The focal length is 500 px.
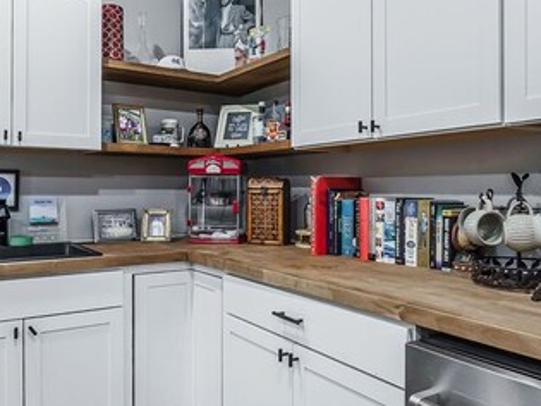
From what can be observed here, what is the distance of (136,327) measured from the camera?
85.0 inches

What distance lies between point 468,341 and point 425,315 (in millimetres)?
108

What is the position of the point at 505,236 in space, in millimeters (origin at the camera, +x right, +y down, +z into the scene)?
(710, 100, 1564)

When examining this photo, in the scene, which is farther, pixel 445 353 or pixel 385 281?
pixel 385 281

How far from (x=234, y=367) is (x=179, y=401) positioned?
49 centimetres

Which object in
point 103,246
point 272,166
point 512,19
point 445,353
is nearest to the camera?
point 445,353

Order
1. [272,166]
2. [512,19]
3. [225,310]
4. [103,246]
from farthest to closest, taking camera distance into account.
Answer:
[272,166]
[103,246]
[225,310]
[512,19]

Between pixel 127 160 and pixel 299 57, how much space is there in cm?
120

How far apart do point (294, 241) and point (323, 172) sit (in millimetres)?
391

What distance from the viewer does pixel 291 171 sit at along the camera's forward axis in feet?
9.36

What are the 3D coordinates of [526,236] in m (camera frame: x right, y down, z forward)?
(0.75, 0.10, 1.53)

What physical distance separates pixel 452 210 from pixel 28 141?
1.85 m

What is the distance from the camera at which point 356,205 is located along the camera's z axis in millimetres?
2165

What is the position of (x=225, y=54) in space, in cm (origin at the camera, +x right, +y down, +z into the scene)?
(-27, -88, 294)

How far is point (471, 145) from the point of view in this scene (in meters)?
1.90

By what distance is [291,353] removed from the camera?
1665 millimetres

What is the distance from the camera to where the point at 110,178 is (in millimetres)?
2786

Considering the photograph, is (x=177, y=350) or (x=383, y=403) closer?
(x=383, y=403)

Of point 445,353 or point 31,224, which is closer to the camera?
point 445,353

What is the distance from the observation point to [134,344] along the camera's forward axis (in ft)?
7.07

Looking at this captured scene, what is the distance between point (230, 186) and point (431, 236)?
1.27 metres

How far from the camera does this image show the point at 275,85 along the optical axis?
288 centimetres

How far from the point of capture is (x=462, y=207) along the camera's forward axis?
188 centimetres
